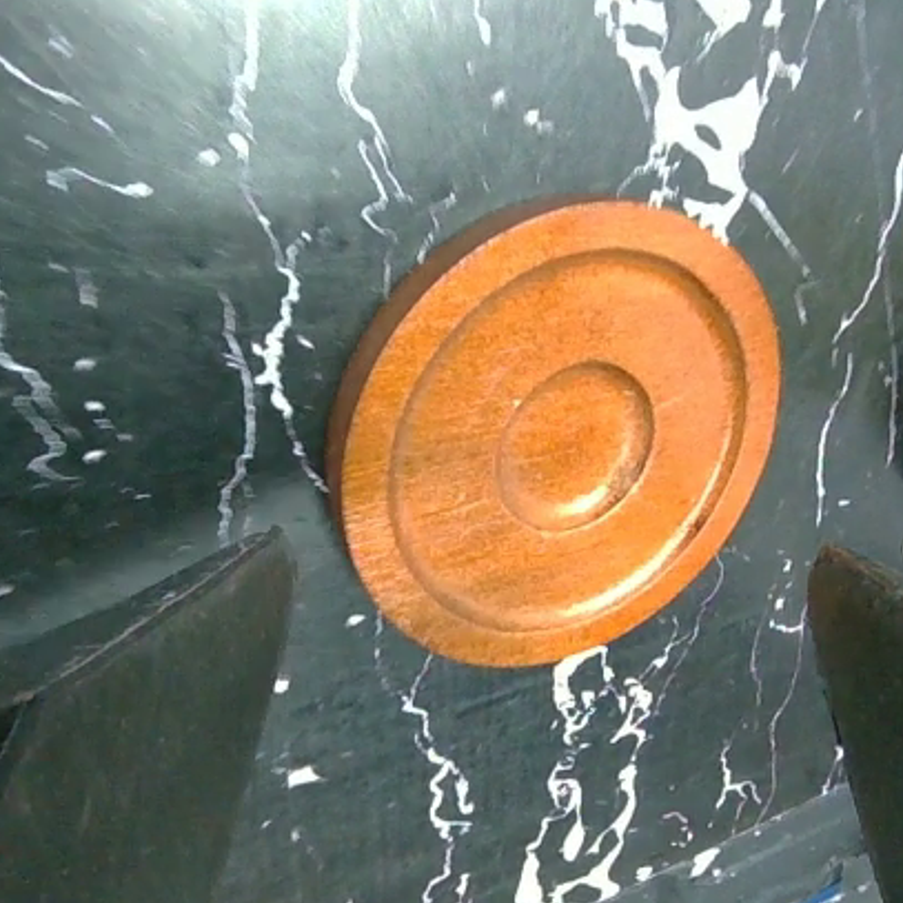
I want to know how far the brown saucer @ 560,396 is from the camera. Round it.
It's 7 inches away.
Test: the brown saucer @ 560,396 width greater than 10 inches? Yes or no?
No
